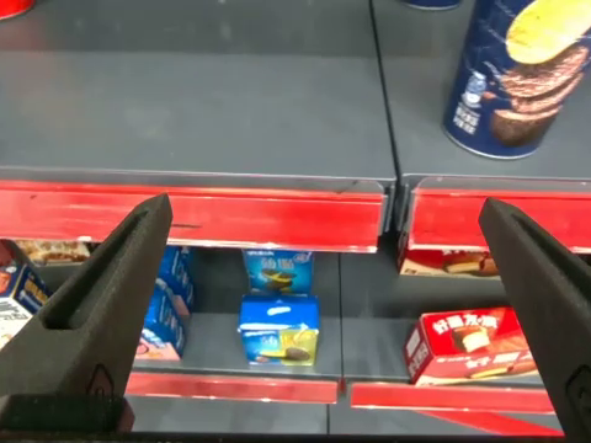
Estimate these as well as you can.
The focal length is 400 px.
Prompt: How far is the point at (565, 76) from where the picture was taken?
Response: Roughly 220 millimeters.

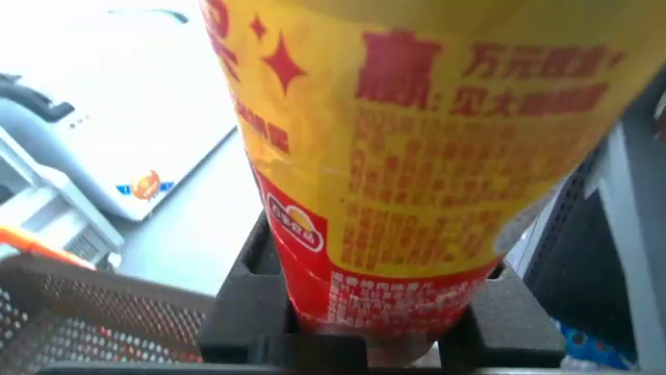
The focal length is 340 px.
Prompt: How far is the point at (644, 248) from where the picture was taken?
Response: Roughly 253 millimeters.

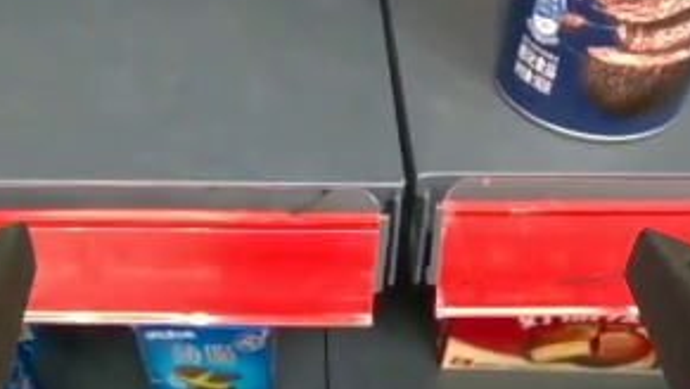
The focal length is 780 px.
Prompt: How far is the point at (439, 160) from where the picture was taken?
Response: Roughly 271 millimeters.

